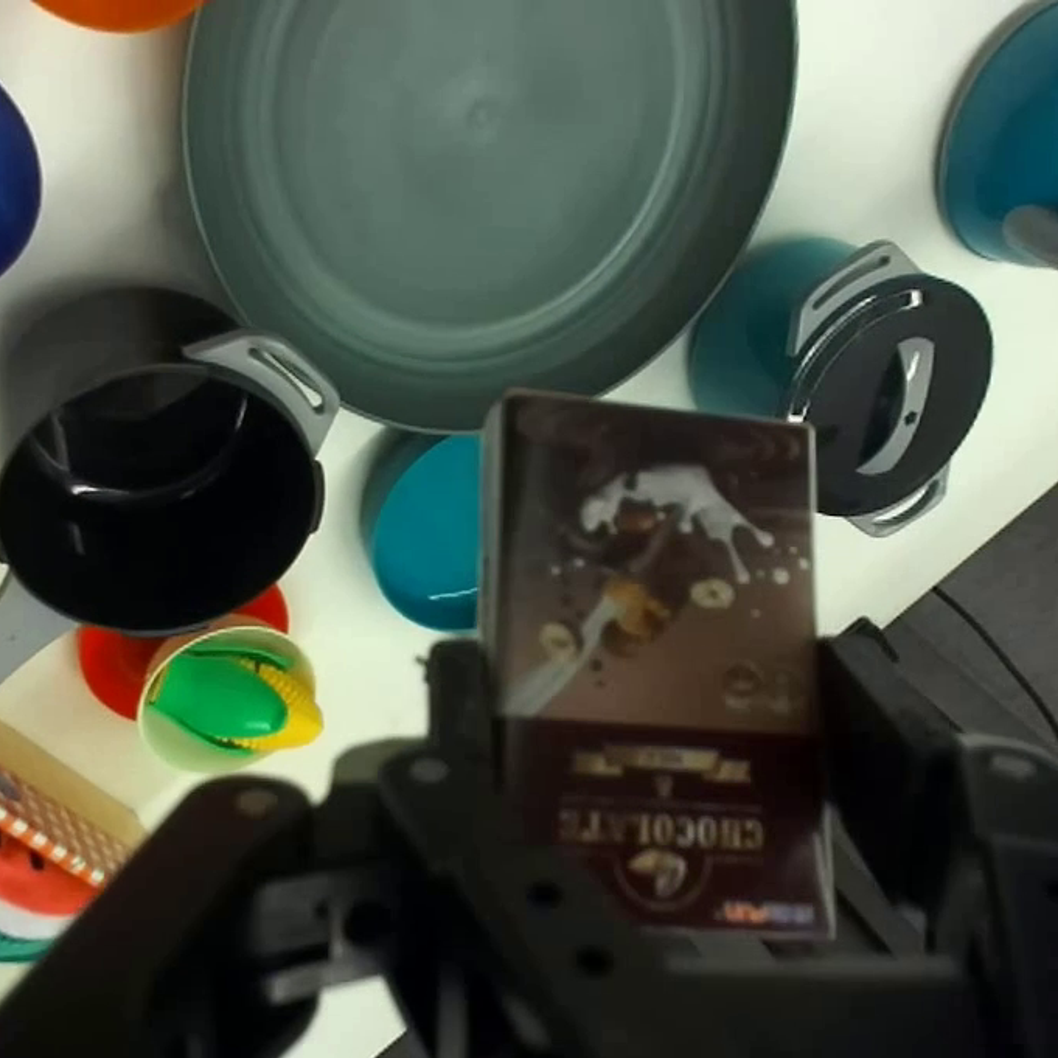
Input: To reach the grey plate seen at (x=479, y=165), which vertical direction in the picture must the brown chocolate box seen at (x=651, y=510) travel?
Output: up
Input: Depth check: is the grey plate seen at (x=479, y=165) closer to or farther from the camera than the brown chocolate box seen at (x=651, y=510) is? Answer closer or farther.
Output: farther
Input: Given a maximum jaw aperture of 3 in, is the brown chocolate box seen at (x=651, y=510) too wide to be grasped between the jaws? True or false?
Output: false
